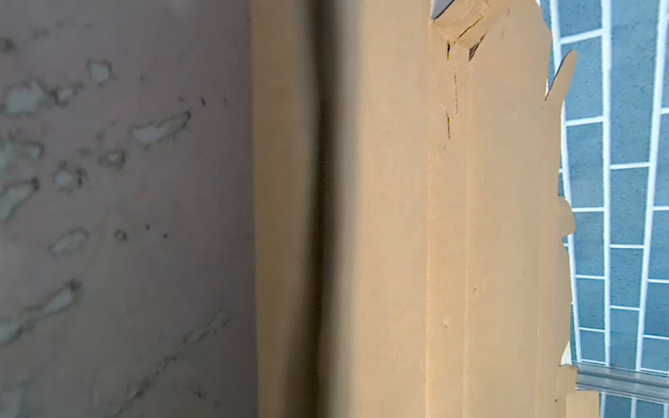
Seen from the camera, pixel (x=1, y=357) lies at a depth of 6.3 cm.
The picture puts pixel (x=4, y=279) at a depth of 6.5 cm.
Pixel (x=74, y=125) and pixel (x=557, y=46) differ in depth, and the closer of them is pixel (x=74, y=125).
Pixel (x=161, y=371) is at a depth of 8.9 cm.
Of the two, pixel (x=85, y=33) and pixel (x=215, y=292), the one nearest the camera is pixel (x=85, y=33).
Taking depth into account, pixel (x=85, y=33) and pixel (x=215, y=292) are 5.9 cm apart.
